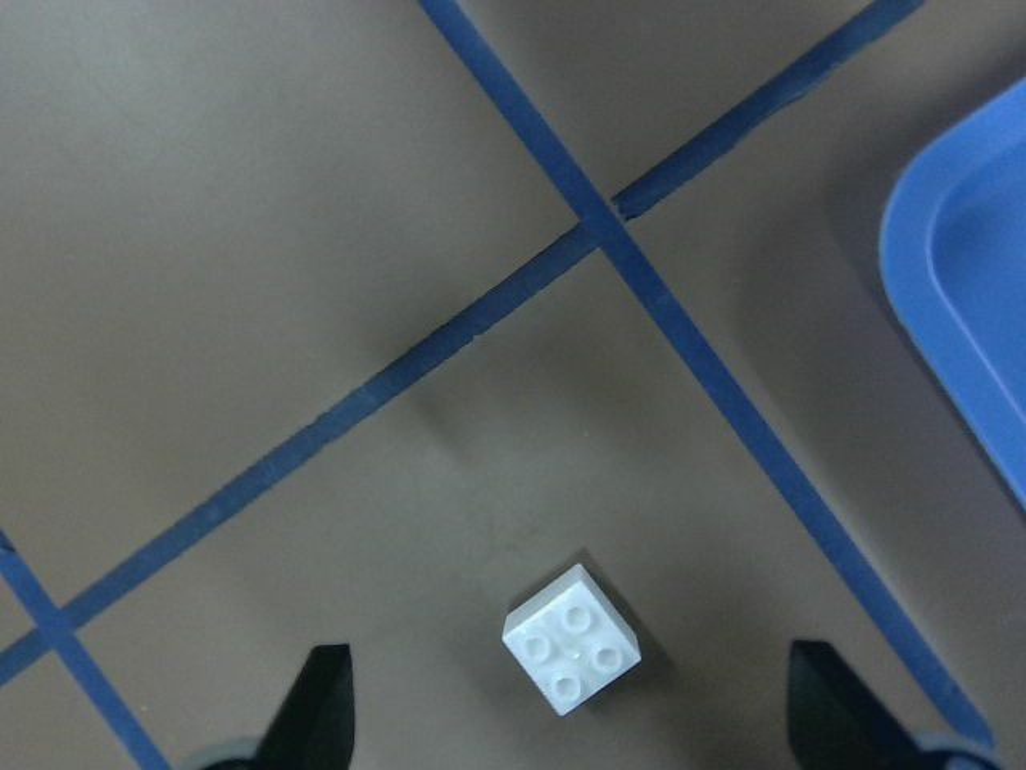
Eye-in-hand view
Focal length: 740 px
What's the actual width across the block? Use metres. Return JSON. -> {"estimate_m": 0.03}
